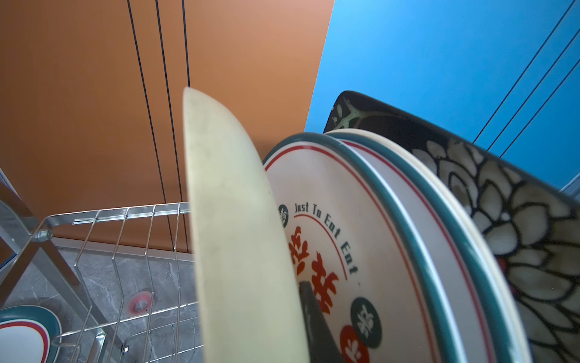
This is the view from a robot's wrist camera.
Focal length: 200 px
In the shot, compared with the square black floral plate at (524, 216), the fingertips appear lower.
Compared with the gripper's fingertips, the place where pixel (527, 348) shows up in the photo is lower.
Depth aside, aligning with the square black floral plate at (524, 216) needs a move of 3.8 inches right and 1.5 inches up.
